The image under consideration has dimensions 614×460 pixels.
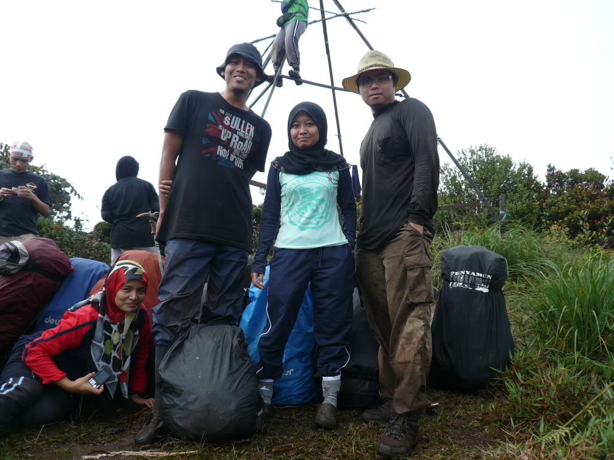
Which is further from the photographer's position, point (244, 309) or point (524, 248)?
point (524, 248)

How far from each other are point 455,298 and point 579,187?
715cm

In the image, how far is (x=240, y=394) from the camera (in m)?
2.05

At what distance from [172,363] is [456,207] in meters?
5.27

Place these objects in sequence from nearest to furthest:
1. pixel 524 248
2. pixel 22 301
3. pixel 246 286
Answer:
pixel 22 301
pixel 246 286
pixel 524 248

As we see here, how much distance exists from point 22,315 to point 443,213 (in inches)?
254

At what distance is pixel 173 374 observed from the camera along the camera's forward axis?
82.4 inches

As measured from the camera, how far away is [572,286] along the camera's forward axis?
2.94 metres

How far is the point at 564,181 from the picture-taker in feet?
29.7

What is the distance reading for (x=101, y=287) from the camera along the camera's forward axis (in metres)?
2.77

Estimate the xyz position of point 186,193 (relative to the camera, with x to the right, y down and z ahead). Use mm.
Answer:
(-673, -203, 2422)

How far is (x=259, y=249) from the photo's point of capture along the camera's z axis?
2.58 m

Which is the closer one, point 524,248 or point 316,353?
point 316,353

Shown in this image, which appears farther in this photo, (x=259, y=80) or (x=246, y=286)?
(x=246, y=286)

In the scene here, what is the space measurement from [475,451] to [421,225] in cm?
110

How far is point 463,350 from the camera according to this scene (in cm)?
261

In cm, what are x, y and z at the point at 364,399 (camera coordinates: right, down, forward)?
(34, 100, 254)

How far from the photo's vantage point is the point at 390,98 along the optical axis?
2604 millimetres

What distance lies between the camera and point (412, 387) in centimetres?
210

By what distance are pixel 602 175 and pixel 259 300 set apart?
916 centimetres

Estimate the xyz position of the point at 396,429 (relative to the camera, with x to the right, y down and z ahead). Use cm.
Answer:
(42, 94, 205)

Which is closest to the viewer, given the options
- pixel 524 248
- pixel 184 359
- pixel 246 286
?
pixel 184 359

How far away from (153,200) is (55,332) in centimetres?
233
